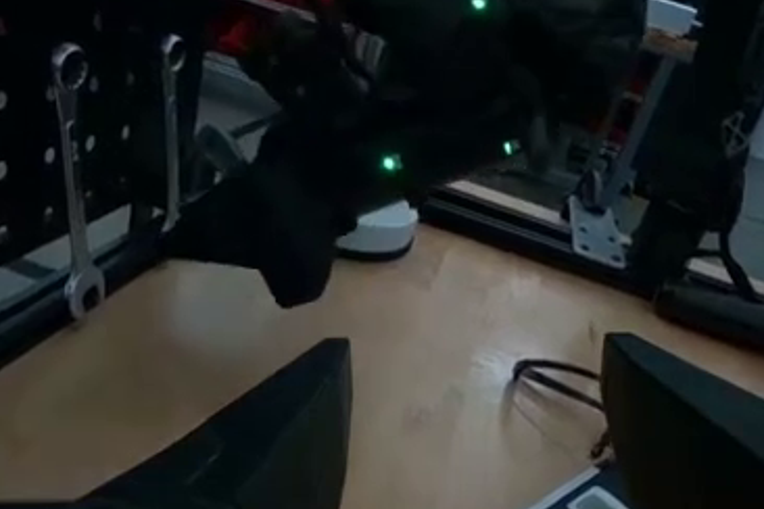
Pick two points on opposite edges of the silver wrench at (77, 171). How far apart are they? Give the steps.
True size: about 14.0 cm
Endpoints: (69, 44), (86, 310)
Apparent size = sqrt((86 - 69)^2 + (310 - 44)^2) = 267 px
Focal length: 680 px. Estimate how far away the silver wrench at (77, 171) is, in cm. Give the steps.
Depth = focal length * true size / apparent size = 680 * 14.0 / 267 = 35.7 cm
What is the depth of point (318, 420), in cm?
8.2
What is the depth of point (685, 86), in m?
0.557
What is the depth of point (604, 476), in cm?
35.0
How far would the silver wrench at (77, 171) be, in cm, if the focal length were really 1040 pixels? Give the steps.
Depth = focal length * true size / apparent size = 1040 * 14.0 / 267 = 54.5 cm
